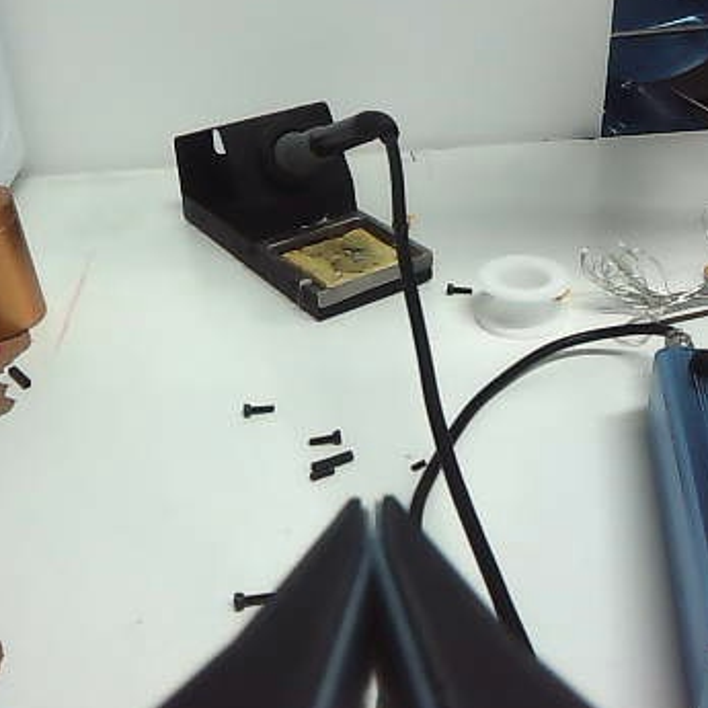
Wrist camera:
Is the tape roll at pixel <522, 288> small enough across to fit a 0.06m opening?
yes
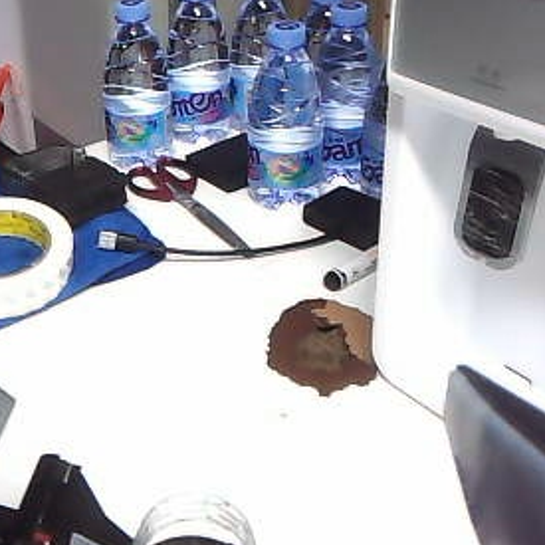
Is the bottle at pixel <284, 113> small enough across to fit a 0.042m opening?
no
